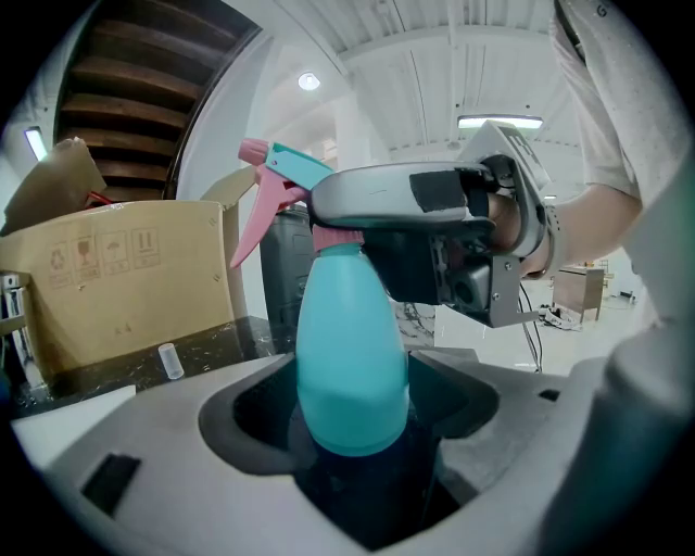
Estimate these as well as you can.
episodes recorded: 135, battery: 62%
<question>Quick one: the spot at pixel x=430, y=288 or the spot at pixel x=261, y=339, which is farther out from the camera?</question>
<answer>The spot at pixel x=261, y=339.</answer>
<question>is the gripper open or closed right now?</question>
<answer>the gripper looks open, with its jaws spread apart around the bottle.</answer>
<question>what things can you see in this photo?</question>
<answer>there's a teal and pink spray bottle, a cardboard box, a small whitish cylinder, a dark staircase, ceiling lights and someone's arm.</answer>
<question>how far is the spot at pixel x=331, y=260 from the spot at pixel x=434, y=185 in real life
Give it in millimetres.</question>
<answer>~64 millimeters.</answer>
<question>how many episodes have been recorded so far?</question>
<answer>135 episodes have been recorded so far.</answer>
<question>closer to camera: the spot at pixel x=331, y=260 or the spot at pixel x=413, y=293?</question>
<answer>The spot at pixel x=331, y=260.</answer>
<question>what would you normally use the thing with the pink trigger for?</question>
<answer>spraying water or cleaning liquid</answer>
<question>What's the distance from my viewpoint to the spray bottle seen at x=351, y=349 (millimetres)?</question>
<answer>~72 millimeters.</answer>
